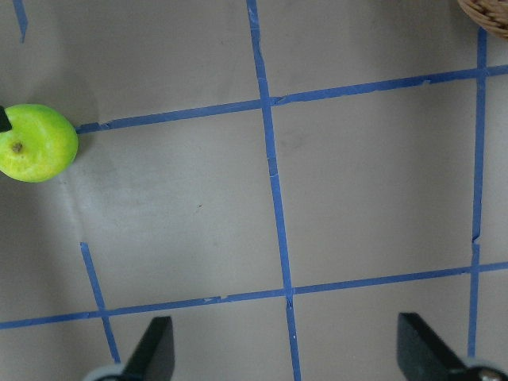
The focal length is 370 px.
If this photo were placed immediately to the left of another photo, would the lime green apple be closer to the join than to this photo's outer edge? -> no
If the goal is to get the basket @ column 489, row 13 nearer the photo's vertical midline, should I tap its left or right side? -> right
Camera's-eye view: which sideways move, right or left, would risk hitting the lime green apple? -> left
